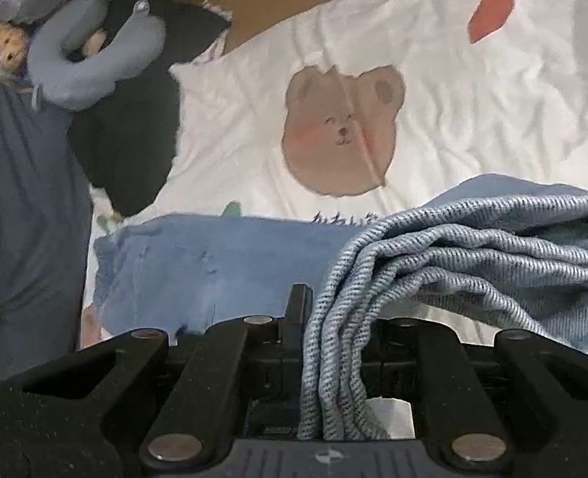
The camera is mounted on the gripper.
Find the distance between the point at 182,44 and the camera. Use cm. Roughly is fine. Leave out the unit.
88

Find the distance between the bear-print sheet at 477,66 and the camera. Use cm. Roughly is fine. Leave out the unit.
54

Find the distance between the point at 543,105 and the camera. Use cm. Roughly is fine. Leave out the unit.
48

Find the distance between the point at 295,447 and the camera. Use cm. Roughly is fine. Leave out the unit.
6

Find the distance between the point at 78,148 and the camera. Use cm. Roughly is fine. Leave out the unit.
92

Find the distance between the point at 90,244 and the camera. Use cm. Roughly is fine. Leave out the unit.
98

